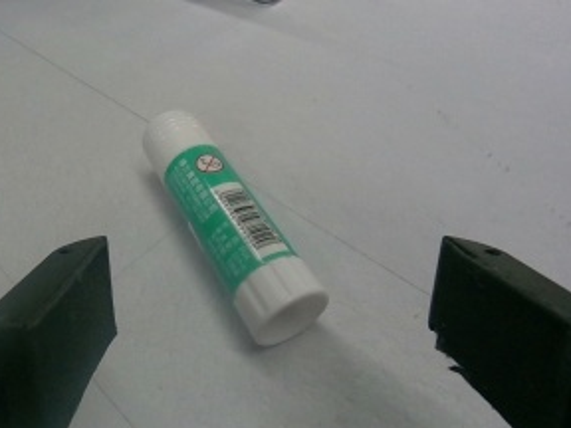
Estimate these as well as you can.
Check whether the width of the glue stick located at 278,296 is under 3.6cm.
Yes.
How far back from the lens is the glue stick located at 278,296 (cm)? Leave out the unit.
12.0
